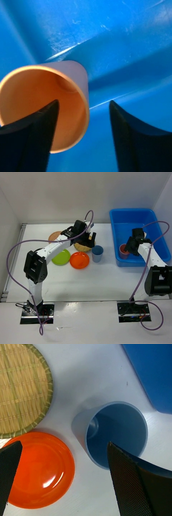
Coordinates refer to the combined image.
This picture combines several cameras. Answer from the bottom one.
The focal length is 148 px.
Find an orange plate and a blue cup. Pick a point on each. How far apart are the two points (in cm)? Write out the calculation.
Orange plate: pixel (43, 474), depth: about 29.1 cm
Blue cup: pixel (116, 433), depth: about 24.7 cm
Gap across the image: about 15.5 cm
Depth gap = 29.1 - 24.7 = 4.4 cm
Distance = sqrt(gap across the image^2 + depth gap^2) = sqrt(15.5^2 + 4.4^2) = 16.1 cm
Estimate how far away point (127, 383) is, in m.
0.315
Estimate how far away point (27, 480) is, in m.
0.285
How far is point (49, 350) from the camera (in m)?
0.274
